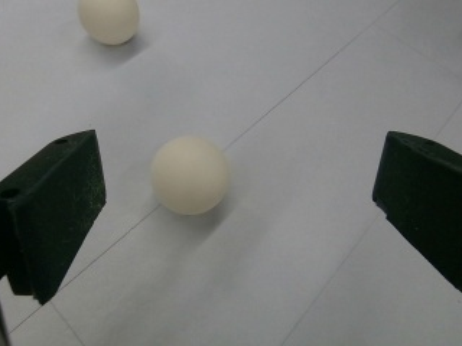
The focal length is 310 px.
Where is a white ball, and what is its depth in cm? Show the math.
Location: (191, 173)
Opposite edges: (190, 137), (190, 214)
Apparent size = 214 - 137 = 77 px
Real size ≈ 3.7 cm
Distance = focal length * real size / apparent size = 310 * 3.7 / 77 = 14.9 cm
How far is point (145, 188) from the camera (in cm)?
17.6
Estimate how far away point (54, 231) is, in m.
0.071
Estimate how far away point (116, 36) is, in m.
0.209
